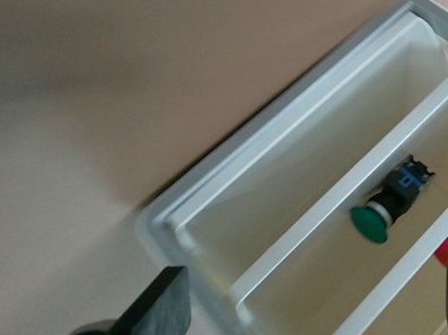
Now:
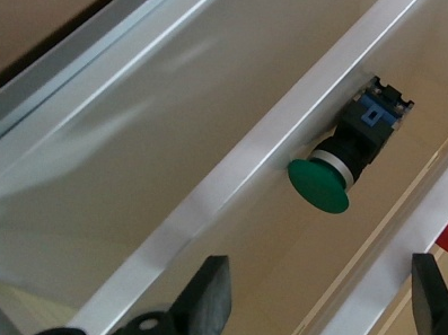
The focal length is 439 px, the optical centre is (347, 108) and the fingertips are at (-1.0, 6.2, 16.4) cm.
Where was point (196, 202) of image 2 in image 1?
[292, 233]
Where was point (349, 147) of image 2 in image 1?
[390, 200]
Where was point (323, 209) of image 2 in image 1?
[371, 240]
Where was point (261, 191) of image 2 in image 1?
[333, 226]
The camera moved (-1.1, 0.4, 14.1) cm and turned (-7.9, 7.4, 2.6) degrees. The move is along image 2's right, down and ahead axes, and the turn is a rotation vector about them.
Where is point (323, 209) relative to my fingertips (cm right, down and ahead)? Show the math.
In image 1: (371, 240)
Lens distortion: small
With the camera's turn undone = (371, 240) rotated by (7.9, -7.4, -2.6) degrees = (319, 176)
Parallax in y = 176 - 209 = -33 px
Pixels from centre = 176 - 108 = 68 px
Depth = (focal length × move down - pixels from centre × move ahead) / parallax = (439 × 0.4 - 68 × 14.1) / (-33) = (175.6 - 958.8) / (-33) = -783.2 / (-33) = 23.7 cm
Right of the camera = (x - centre x) × depth / focal length = (323 - 347) × 23.7 / 439 = -1.3 cm
Down from the camera = (y - centre y) × depth / focal length = (209 - 108) × 23.7 / 439 = 5.5 cm
Offset = (right, down, depth) - fingertips = (-1.3, 5.5, 23.7) - (-1.0, 6.2, 16.4) = (-0.3, -0.7, 7.3) cm
Would the fingertips close on that exact spot? no
